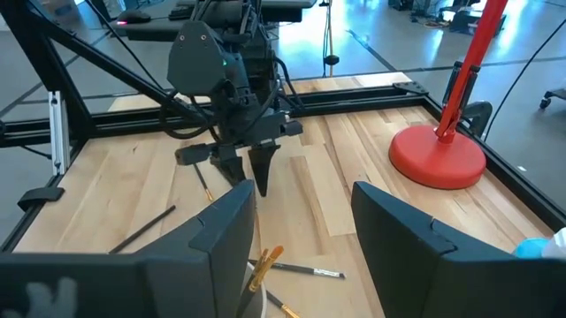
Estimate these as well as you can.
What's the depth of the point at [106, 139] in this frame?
22.7 inches
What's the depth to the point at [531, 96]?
96.5 inches
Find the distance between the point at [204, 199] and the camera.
17.4 inches
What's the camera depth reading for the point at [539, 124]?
83.5 inches
